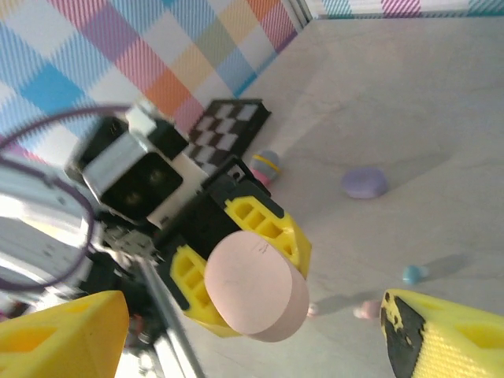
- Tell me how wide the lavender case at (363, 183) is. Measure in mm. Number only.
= 59
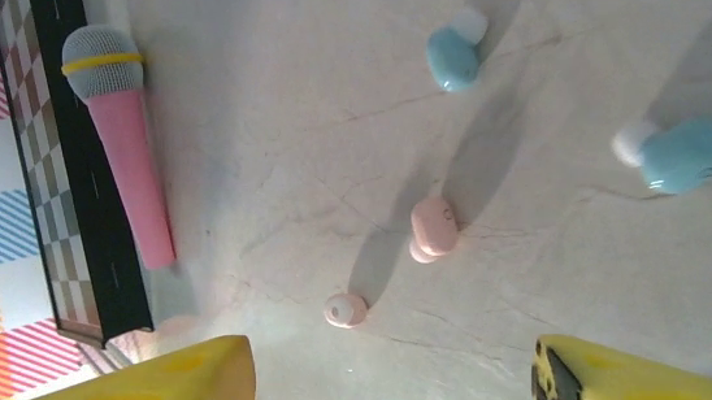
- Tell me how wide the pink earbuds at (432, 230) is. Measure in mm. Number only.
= 17
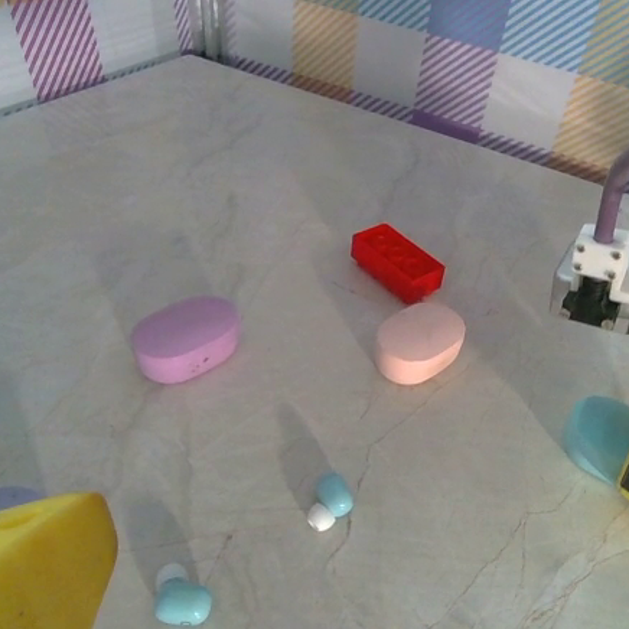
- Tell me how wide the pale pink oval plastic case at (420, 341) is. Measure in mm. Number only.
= 44
